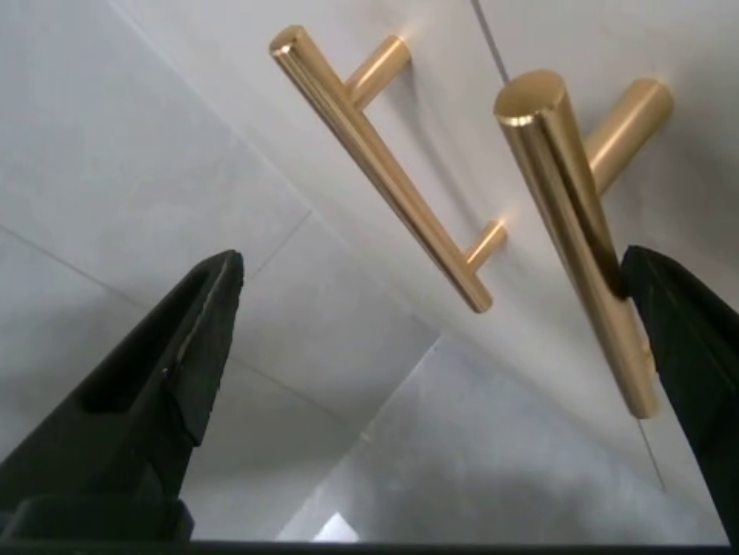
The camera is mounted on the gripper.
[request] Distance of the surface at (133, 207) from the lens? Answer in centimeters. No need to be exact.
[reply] 51
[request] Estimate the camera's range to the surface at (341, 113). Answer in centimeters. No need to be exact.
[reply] 14
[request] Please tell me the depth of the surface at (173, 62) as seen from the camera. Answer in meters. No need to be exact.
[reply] 0.46
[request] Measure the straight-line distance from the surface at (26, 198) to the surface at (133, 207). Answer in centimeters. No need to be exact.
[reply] 9
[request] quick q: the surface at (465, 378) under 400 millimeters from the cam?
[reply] No.
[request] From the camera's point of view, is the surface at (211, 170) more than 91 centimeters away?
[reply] No.
